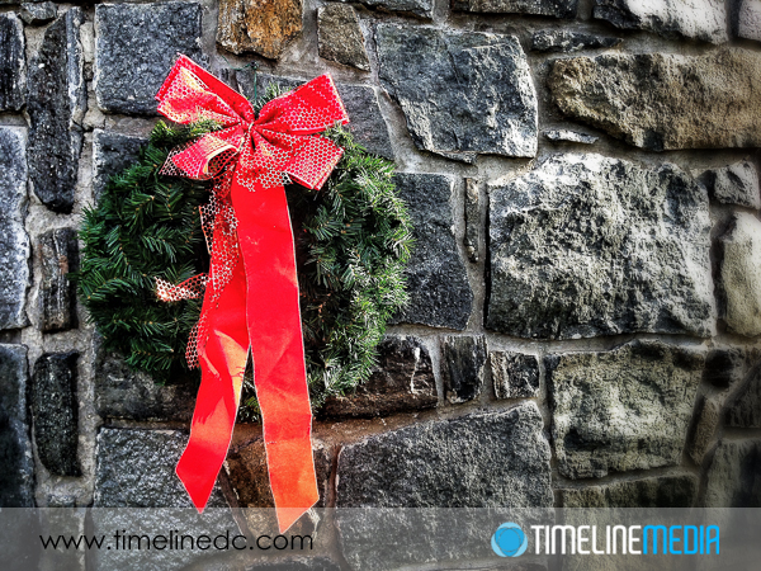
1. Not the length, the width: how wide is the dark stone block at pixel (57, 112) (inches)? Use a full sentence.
The estimated width of the dark stone block at pixel (57, 112) is 3.5 inches.
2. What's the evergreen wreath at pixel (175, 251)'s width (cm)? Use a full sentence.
In reality, the evergreen wreath at pixel (175, 251) is 48.9 centimetres wide.
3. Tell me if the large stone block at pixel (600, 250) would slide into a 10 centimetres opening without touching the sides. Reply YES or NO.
NO.
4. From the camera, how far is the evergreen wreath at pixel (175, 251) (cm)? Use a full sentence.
The evergreen wreath at pixel (175, 251) sits 110.1 centimetres from the camera.
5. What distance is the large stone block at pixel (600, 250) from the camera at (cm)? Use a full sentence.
From the viewpoint of this photo, the large stone block at pixel (600, 250) is 139.2 centimetres away.
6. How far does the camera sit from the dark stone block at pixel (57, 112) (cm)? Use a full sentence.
The distance between the lens and the dark stone block at pixel (57, 112) is 122.3 centimetres.
